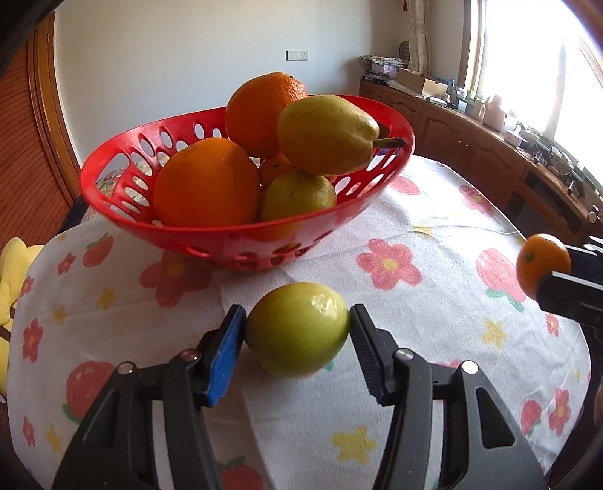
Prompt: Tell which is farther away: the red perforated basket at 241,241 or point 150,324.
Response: point 150,324

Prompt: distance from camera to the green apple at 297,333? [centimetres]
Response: 9.5 centimeters

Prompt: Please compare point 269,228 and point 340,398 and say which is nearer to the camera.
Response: point 269,228

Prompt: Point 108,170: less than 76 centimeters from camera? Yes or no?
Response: no

